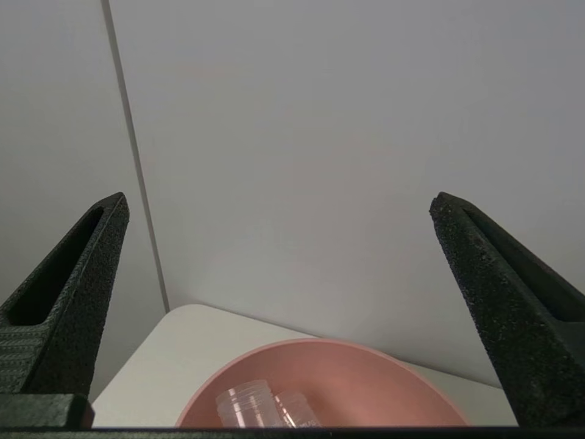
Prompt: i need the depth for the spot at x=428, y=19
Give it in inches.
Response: Roughly 7.6 in

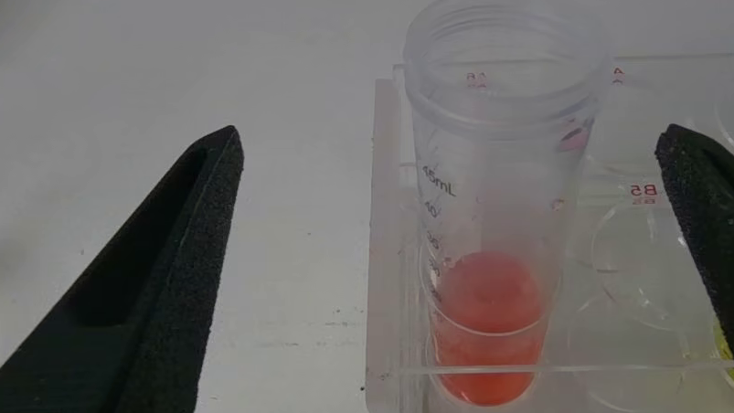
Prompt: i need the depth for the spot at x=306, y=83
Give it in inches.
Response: Roughly 10.3 in

